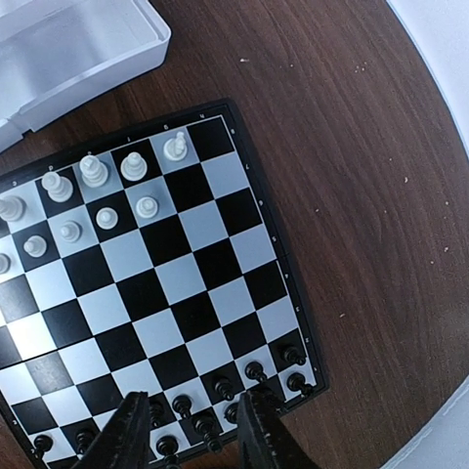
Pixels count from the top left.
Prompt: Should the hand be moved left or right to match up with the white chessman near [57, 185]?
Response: Looks like left.

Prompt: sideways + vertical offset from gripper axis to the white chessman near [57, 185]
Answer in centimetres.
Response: You'd move 9.6cm to the left and 2.9cm up.

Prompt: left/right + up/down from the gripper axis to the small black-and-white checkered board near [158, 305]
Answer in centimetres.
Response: Move 2.5cm to the left and 6.3cm down.

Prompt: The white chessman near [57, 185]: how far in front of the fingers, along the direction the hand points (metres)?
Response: Something like 0.154m.

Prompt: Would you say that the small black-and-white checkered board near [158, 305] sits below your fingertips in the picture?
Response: No.

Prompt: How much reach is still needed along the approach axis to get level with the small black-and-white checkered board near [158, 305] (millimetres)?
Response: I'd say 142mm.

